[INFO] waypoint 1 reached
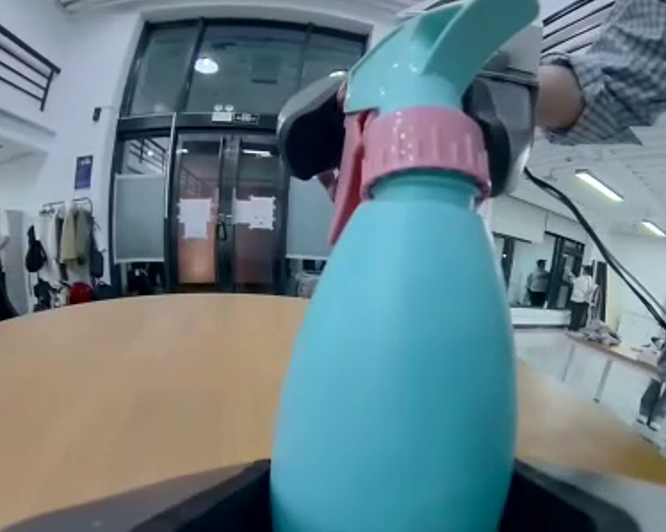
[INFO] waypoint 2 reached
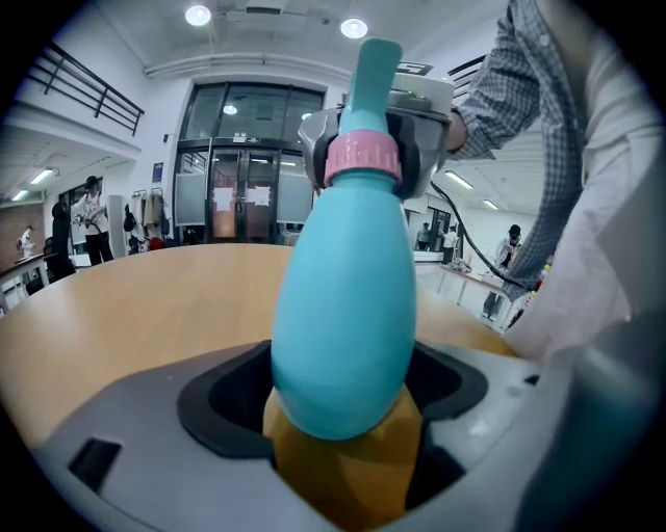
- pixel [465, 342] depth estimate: 0.158 m
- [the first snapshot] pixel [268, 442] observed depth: 0.143 m
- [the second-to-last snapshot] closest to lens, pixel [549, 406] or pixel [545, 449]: pixel [545, 449]
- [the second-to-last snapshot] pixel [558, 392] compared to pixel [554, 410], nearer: pixel [554, 410]
